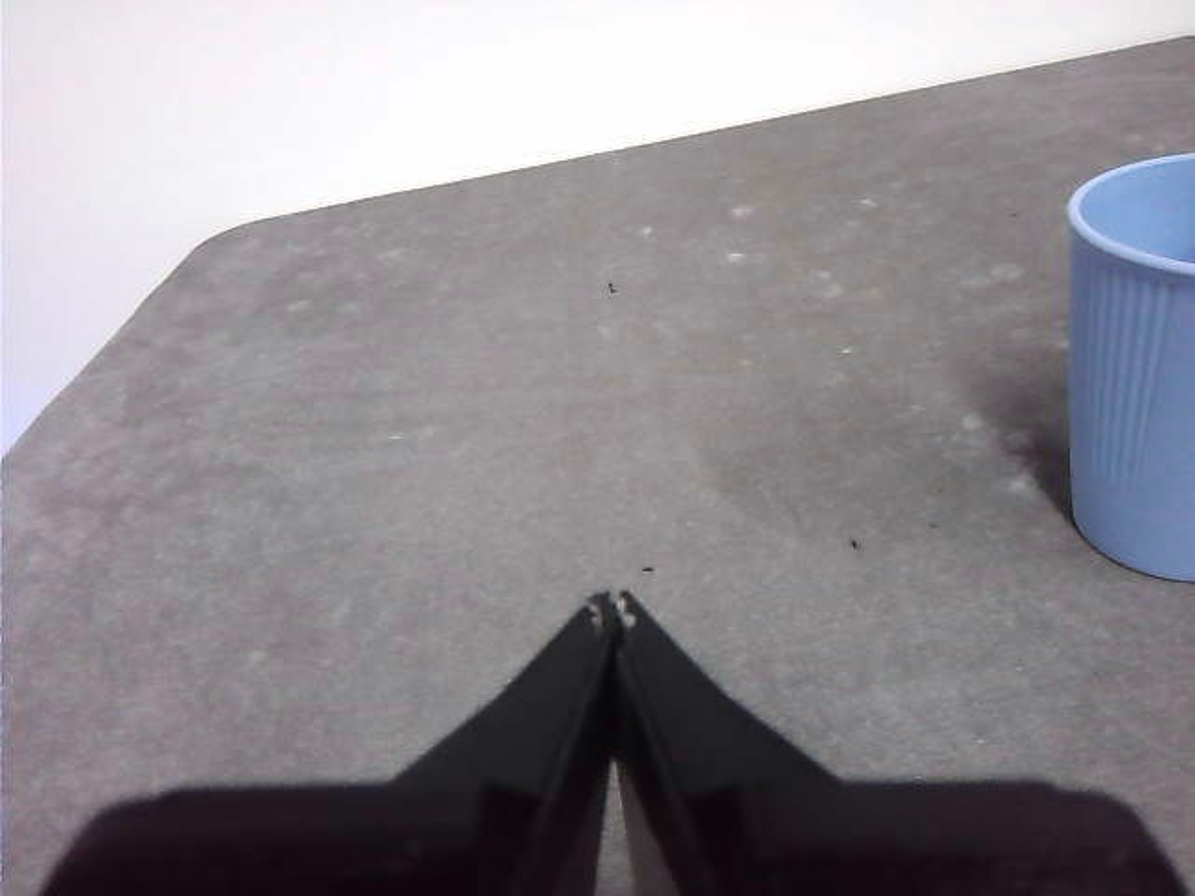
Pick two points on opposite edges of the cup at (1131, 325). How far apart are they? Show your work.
Actual span ~ 12.1 cm
Opposite edges: (1131, 165), (1131, 566)
Span in the image = 566 - 165 = 401 px
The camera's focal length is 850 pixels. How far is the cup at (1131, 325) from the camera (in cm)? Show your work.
Depth = focal length * actual span / span in the image = 850 * 12.1 / 401 = 25.6 cm
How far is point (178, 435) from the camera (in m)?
0.45
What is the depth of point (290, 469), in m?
0.40
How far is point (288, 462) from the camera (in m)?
0.41
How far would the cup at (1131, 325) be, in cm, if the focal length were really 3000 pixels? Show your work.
Depth = focal length * actual span / span in the image = 3000 * 12.1 / 401 = 90.5 cm
